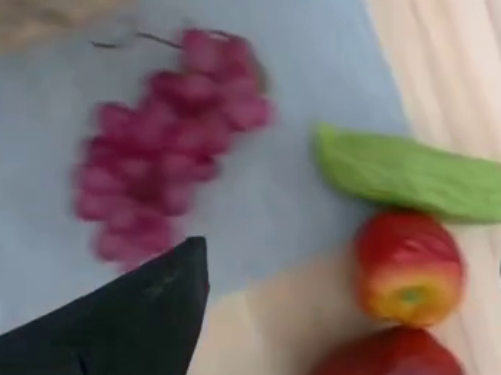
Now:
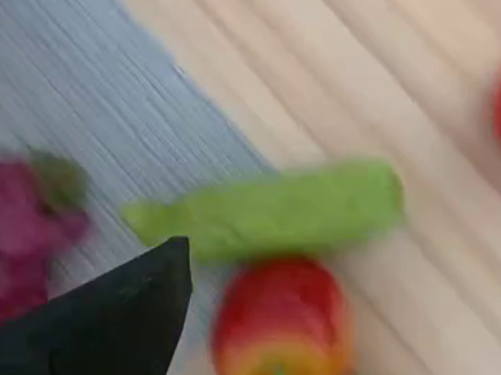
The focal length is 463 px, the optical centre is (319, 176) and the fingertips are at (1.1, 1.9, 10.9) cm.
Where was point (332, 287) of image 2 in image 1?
[456, 249]
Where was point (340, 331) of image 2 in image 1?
[461, 283]
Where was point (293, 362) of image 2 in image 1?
[425, 294]
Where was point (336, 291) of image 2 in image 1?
[458, 253]
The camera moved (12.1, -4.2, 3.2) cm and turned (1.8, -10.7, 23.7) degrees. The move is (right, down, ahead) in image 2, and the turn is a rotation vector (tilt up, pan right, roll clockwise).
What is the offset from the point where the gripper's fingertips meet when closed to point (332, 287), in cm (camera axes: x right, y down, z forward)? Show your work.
Same point in image 1: (456, 249)
Lens distortion: small
Without the rotation = (456, 249) rotated by (-1.8, 10.7, -23.7) degrees = (578, 185)
Parallax in x = 578 - 332 = 246 px
Pixels from centre = 578 - 319 = 259 px
Depth = (focal length * move right - pixels from centre * move ahead) / parallax = (463 * 12.1 - 259 * 3.2) / 246 = (5602.3 - 828.8) / 246 = 4773.5 / 246 = 19.4 cm
Right of the camera = (x - centre x) * depth / focal length = (332 - 319) * 19.4 / 463 = 0.5 cm
Down from the camera = (y - centre y) * depth / focal length = (287 - 176) * 19.4 / 463 = 4.7 cm
Offset = (right, down, depth) - fingertips = (0.5, 4.7, 19.4) - (1.1, 1.9, 10.9) = (-0.6, 2.8, 8.5) cm
Between the fingers? no
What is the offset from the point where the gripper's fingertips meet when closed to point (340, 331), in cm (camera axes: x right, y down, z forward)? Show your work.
Same point in image 1: (461, 283)
Lens distortion: small
Without the rotation = (461, 283) rotated by (-1.8, 10.7, -23.7) degrees = (600, 217)
Parallax in x = 600 - 340 = 260 px
Pixels from centre = 600 - 319 = 281 px
Depth = (focal length * move right - pixels from centre * move ahead) / parallax = (463 * 12.1 - 281 * 3.2) / 260 = (5602.3 - 899.2) / 260 = 4703.1 / 260 = 18.1 cm
Right of the camera = (x - centre x) * depth / focal length = (340 - 319) * 18.1 / 463 = 0.8 cm
Down from the camera = (y - centre y) * depth / focal length = (331 - 176) * 18.1 / 463 = 6.1 cm
Offset = (right, down, depth) - fingertips = (0.8, 6.1, 18.1) - (1.1, 1.9, 10.9) = (-0.3, 4.2, 7.2) cm
Between the fingers? no
